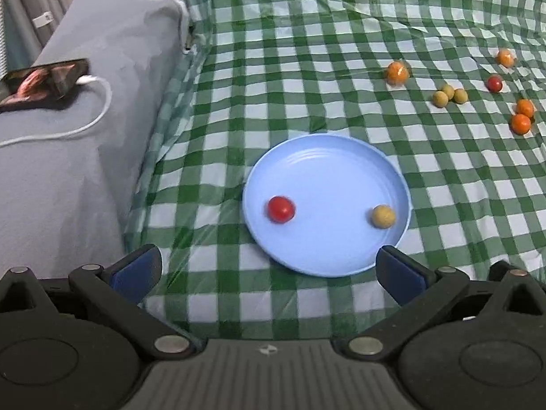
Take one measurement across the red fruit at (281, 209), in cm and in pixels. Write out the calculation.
Real size ~ 3.1 cm
Opposite edges: (267, 209), (295, 209)
Size in the image = 295 - 267 = 28 px
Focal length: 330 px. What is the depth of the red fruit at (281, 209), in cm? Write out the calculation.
Distance from the camera = focal length * real size / size in the image = 330 * 3.1 / 28 = 36.5 cm
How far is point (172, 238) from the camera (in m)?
0.361
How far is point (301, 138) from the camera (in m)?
0.428
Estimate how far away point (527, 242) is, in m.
0.326
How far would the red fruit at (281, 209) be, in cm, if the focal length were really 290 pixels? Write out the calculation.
Distance from the camera = focal length * real size / size in the image = 290 * 3.1 / 28 = 32.1 cm
